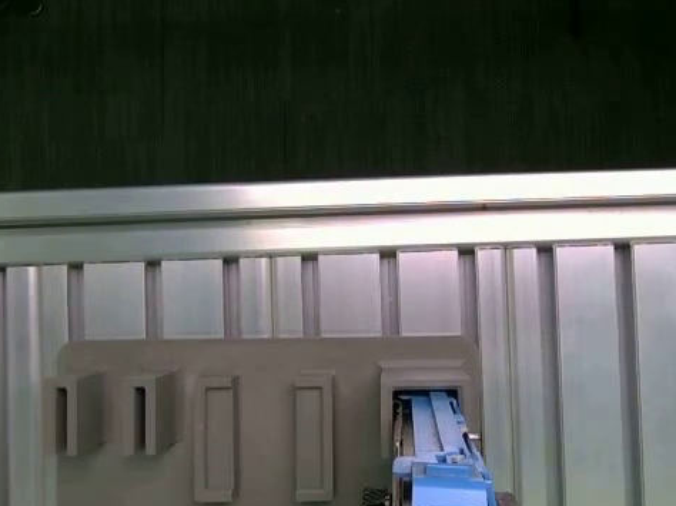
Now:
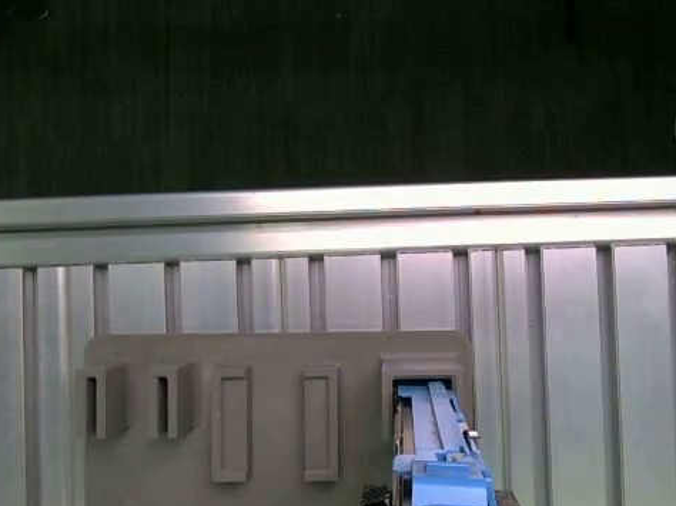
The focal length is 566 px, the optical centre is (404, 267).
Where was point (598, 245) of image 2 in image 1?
[616, 243]
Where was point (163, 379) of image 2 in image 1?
[140, 390]
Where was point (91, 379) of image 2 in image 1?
[62, 390]
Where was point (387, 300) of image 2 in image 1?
[386, 302]
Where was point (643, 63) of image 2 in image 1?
[649, 59]
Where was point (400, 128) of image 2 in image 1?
[400, 126]
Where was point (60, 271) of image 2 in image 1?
[31, 271]
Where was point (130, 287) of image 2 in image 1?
[107, 288]
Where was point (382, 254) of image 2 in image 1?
[382, 253]
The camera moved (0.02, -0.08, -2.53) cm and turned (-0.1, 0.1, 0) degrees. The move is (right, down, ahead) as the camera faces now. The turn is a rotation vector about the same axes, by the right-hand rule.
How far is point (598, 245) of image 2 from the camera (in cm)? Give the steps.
Same point in image 1: (616, 243)
Lens distortion: small
With the camera's turn undone = (616, 243) rotated by (0.1, -0.1, 0) degrees = (615, 242)
Disparity in x = 615 - 598 = 17 px
Pixels from centre = 615 - 404 = 211 px
Depth = (focal length * move right - pixels from centre * move ahead) / disparity = (566 * 0.02 - 211 * (-2.53)) / 17 = (11.32 - (-533.83)) / 17 = 545.15 / 17 = 32.1 cm
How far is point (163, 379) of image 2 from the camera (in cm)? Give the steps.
Same point in image 1: (140, 390)
Lens distortion: small
With the camera's turn undone = (140, 390) rotated by (0.1, -0.1, 0) degrees = (139, 389)
Disparity in x = 139 - 163 = -24 px
Pixels from centre = 139 - 404 = -265 px
Depth = (focal length * move right - pixels from centre * move ahead) / disparity = (566 * 0.02 - (-265) * (-2.53)) / (-24) = (11.32 - 670.45) / (-24) = -659.13 / (-24) = 27.5 cm
